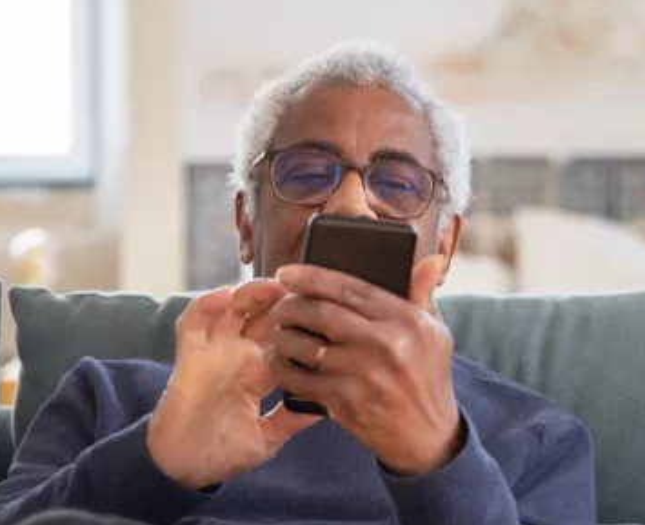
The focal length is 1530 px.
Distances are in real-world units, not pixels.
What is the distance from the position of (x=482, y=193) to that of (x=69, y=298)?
6.71 feet

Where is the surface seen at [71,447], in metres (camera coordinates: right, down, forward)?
(-0.23, 0.17, 1.40)

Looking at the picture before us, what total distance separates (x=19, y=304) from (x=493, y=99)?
2.13 metres

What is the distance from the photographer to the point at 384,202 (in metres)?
1.39

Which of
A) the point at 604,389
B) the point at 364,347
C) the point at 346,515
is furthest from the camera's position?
the point at 604,389

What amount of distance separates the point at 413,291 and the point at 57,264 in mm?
2889

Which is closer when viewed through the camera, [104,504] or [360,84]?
[104,504]

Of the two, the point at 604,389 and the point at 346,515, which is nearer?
the point at 346,515

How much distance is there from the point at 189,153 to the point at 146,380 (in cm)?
225

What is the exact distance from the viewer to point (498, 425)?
4.53ft

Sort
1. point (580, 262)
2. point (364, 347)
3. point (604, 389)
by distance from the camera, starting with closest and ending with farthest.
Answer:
point (364, 347) → point (604, 389) → point (580, 262)

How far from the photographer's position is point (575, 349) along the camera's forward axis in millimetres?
1595

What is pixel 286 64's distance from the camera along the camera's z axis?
3.67 meters

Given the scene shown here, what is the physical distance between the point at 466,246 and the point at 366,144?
7.37ft

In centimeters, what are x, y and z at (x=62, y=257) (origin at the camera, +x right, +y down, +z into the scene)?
(-66, -1, 388)

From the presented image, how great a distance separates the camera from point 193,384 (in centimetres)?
117

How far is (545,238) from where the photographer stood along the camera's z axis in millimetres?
3483

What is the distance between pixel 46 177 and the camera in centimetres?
418

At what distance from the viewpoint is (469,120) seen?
11.9 ft

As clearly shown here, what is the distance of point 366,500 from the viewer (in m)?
1.32

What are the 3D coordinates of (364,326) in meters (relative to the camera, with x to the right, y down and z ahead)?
(0.03, 0.04, 1.03)

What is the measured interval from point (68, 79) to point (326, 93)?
282 centimetres

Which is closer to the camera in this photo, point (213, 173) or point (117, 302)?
point (117, 302)
